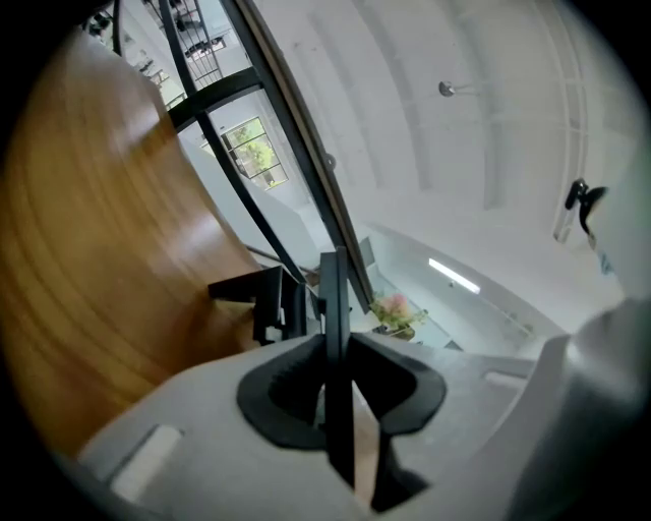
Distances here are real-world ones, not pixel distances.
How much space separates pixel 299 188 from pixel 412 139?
5103mm

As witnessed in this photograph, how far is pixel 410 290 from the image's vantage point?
3.715 meters

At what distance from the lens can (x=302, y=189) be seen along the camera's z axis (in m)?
6.556

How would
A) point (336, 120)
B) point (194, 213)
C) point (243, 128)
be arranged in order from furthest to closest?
point (243, 128) > point (336, 120) > point (194, 213)

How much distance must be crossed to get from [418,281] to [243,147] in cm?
809.0

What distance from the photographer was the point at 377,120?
9.243 feet

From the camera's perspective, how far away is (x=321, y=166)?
37.8 centimetres

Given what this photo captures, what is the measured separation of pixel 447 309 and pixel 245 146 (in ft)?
28.882

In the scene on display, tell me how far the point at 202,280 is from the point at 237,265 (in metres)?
0.117

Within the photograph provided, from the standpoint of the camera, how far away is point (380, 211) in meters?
3.296

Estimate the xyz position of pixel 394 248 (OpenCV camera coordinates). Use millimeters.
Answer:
(1931, -331, 4442)

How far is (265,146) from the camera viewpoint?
17.448 ft

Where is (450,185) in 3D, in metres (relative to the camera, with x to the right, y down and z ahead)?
(2.383, -1.476, 2.428)

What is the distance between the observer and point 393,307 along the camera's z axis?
17.09 inches

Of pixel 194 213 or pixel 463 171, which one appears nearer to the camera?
pixel 194 213

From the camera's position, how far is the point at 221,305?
0.552 feet

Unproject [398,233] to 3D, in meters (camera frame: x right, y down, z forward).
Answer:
(1.185, -0.458, 2.533)

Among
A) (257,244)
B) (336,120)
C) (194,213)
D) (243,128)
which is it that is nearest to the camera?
(194,213)

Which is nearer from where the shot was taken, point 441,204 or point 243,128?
point 441,204

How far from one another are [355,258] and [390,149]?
394.7 cm

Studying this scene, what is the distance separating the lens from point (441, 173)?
95.89 inches

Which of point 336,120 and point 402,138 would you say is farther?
point 336,120

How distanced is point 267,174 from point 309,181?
6.951 meters
